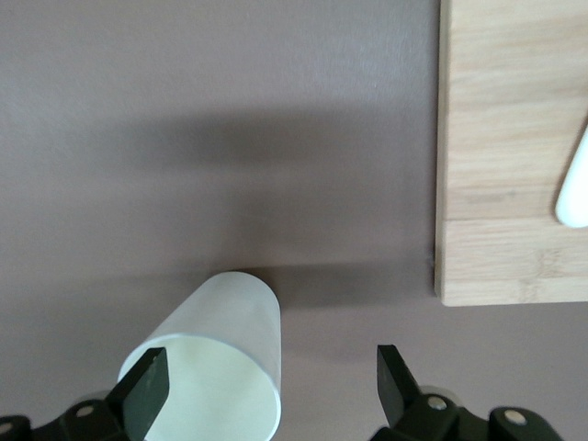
**Question:** To aim at the cup, where should the TCP go, across and up or down (cm)?
**Answer:** 2.1 cm to the left; 1.1 cm up.

